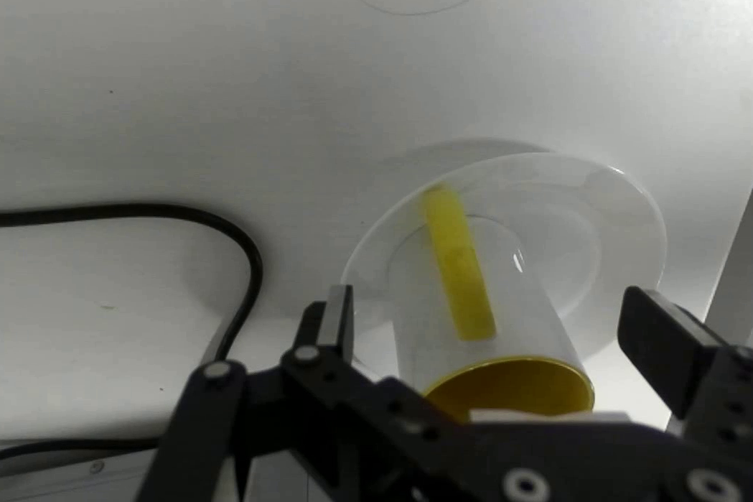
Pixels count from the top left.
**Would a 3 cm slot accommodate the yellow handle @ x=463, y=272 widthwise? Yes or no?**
Yes

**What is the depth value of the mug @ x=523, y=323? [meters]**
Approximately 0.210 m

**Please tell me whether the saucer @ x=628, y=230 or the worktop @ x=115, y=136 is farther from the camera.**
The saucer

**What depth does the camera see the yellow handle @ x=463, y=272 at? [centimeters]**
Approximately 19.5 cm

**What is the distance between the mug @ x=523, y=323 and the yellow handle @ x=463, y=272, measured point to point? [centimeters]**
Approximately 3.7 cm

